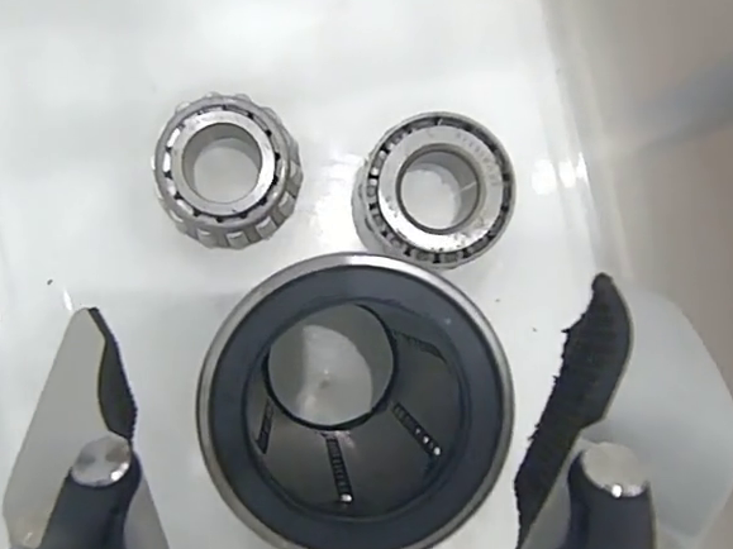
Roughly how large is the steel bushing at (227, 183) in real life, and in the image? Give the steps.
Physical size: about 3.7 cm
Edges: (227, 95), (227, 247)
Size in the image = 247 - 95 = 152 px
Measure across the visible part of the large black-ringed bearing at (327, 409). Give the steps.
Physical size: about 5.1 cm
Edges: (196, 409), (512, 409)
Size in the image = 512 - 196 = 316 px
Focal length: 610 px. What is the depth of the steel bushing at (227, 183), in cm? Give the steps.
Depth = focal length * physical size / size in the image = 610 * 3.7 / 152 = 14.8 cm
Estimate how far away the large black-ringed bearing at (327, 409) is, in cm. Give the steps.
Depth = focal length * physical size / size in the image = 610 * 5.1 / 316 = 9.8 cm
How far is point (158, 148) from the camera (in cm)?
14.6
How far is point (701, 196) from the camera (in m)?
0.13
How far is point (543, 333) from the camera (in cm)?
16.6
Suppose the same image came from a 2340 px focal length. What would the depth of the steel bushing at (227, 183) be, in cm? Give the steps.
Depth = focal length * physical size / size in the image = 2340 * 3.7 / 152 = 57.0 cm
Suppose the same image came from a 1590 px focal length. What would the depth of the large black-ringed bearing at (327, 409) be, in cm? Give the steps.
Depth = focal length * physical size / size in the image = 1590 * 5.1 / 316 = 25.7 cm
